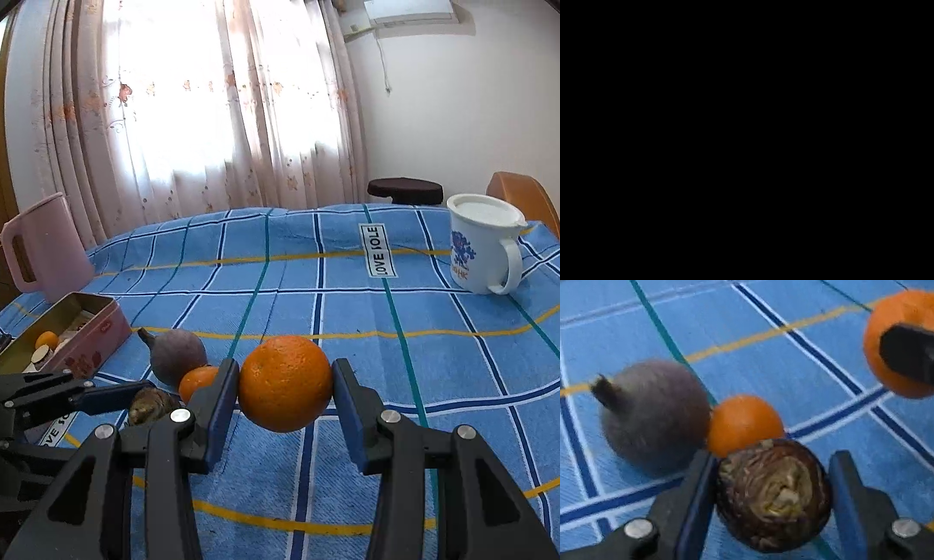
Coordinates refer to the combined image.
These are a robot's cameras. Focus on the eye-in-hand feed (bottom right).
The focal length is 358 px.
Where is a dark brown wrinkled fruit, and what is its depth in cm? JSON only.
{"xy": [775, 500], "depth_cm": 9.9}
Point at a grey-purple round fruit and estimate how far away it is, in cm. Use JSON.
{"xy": [654, 419], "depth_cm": 13.4}
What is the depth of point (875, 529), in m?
0.08
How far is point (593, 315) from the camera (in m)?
0.24
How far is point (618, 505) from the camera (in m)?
0.14
